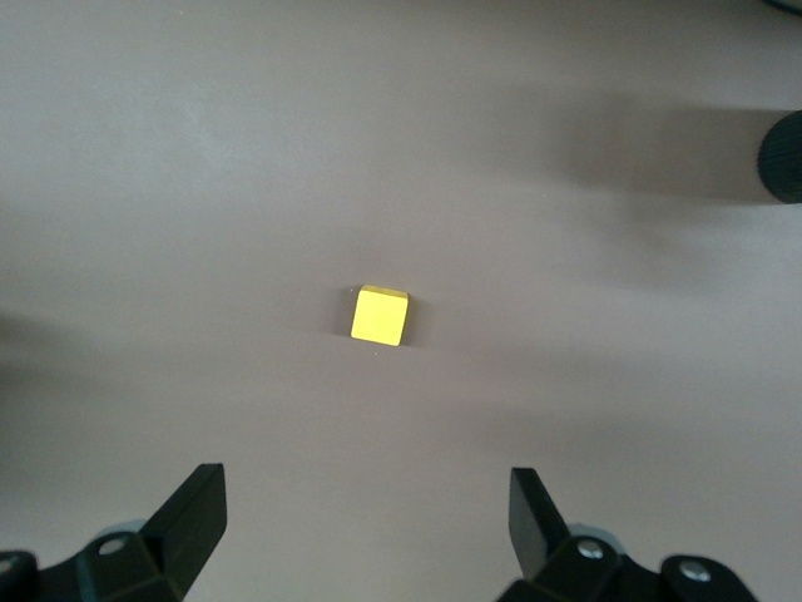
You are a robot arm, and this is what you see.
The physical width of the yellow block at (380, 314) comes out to 1.9in.
